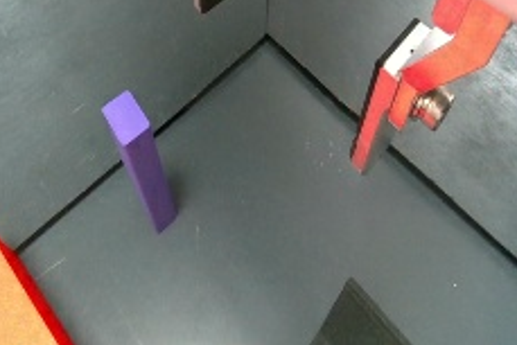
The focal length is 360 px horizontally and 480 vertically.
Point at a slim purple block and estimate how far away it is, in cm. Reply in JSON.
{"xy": [132, 129], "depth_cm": 23.3}
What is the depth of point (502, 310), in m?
0.28
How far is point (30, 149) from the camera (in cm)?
29.4
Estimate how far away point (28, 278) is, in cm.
27.5
